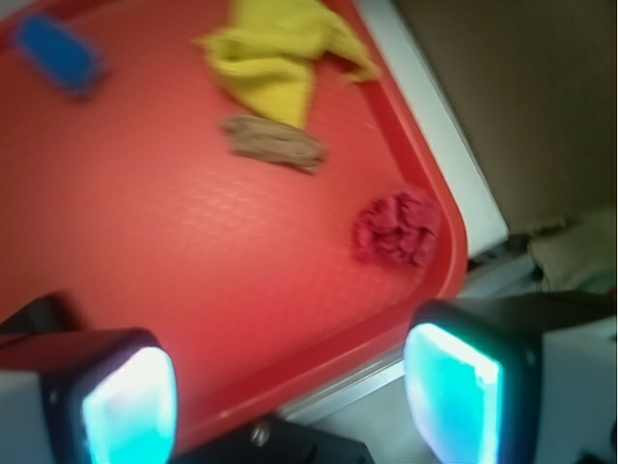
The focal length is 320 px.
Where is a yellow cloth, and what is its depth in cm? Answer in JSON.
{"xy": [261, 57], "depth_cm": 18.2}
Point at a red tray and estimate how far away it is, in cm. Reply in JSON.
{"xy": [172, 236], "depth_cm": 19.0}
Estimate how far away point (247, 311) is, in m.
0.190
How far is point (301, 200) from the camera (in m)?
0.201
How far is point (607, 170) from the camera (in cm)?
14.3
